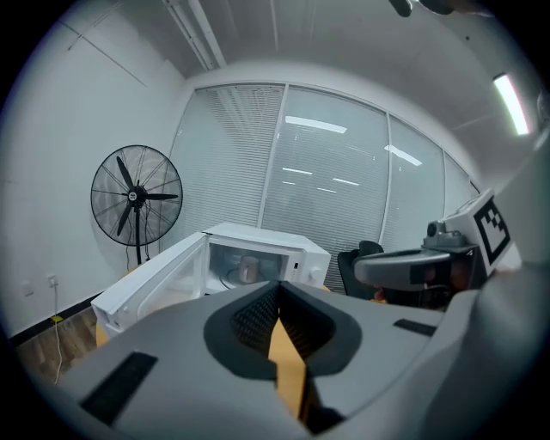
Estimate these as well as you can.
[request] is the spot at pixel <257, 186> further away than 0.6 m from cam
[reply] Yes
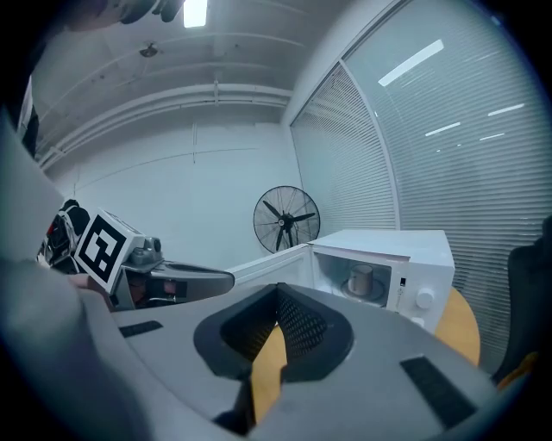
[request] is the spot at pixel <192, 293> further away than 0.28 m from cam
[reply] No
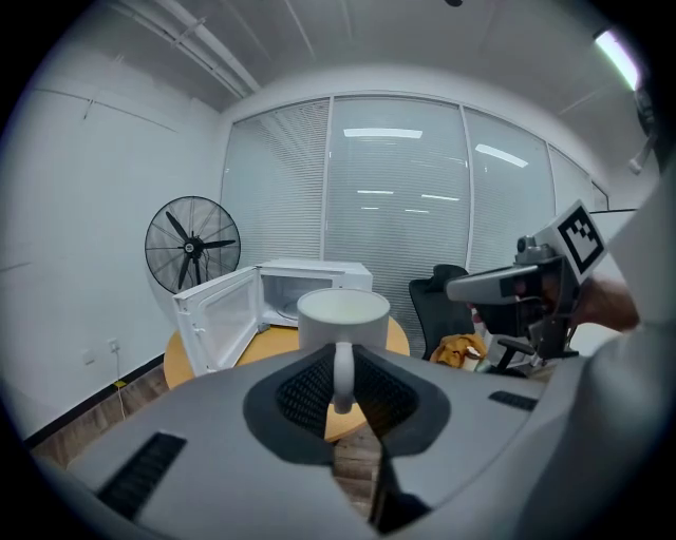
[request] is the spot at pixel <348, 132> further away than 2 m from cam
[reply] No
